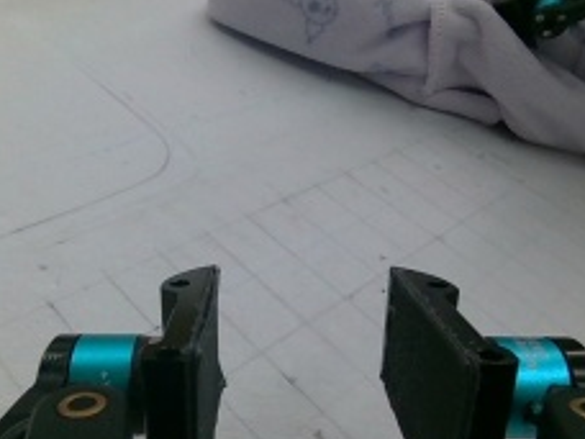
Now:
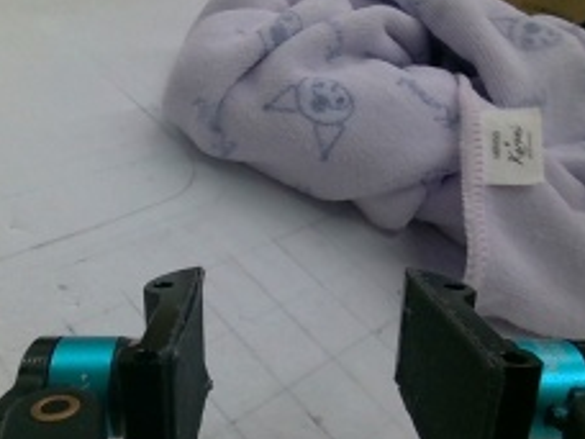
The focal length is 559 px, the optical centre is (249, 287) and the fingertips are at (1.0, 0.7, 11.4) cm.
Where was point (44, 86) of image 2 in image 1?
[19, 79]
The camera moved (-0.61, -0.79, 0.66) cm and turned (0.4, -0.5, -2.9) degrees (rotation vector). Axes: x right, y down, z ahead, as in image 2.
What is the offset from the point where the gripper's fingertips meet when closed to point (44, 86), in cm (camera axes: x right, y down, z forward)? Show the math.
Match in image 1: (19, 79)
Lens distortion: small
With the camera's turn undone = (19, 79) rotated by (-0.4, 0.5, 2.9) degrees = (36, 73)
Shift in y = 73 - 86 = -13 px
Pixels from centre = 73 - 287 = -214 px
Depth = (focal length * move down - pixels from centre * move ahead) / shift = (559 * (-0.79) - (-214) * 0.66) / (-13) = (-441.61 - (-141.24)) / (-13) = -300.37 / (-13) = 23.1 cm
Right of the camera = (x - centre x) * depth / focal length = (44 - 249) * 23.1 / 559 = -8.5 cm
Down from the camera = (y - centre y) * depth / focal length = (86 - 287) * 23.1 / 559 = -8.3 cm
Offset = (right, down, depth) - fingertips = (-8.5, -8.3, 23.1) - (1.0, 0.7, 11.4) = (-9.5, -9.0, 11.7) cm
Would closing now pinch that exact spot? no
